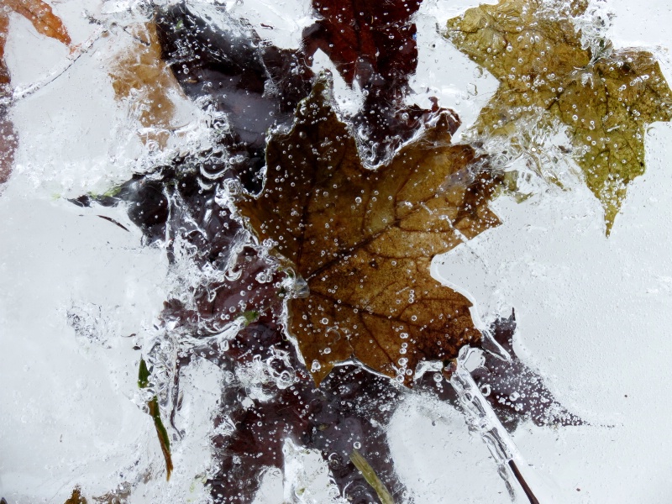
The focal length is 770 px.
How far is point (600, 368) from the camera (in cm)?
24.5
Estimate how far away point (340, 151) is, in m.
0.215
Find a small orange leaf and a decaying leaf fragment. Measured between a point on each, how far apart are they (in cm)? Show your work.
Small orange leaf: at (147, 83), depth ~ 23.3 cm
Decaying leaf fragment: at (370, 239), depth ~ 21.4 cm
Offset in the image plane ~ 8.2 cm
Depth offset = 23.3 - 21.4 = 1.9 cm
Distance = sqrt(offset in the image plane**2 + depth offset**2) = sqrt(8.2**2 + 1.9**2) = 8.4 cm
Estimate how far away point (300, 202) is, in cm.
21.5
